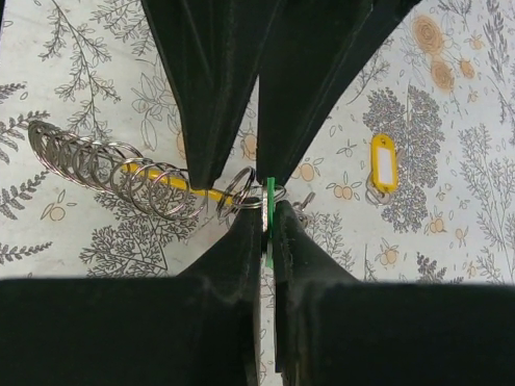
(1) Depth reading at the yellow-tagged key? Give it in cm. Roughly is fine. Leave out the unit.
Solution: 32
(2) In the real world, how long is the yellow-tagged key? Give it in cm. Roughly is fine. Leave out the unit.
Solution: 5
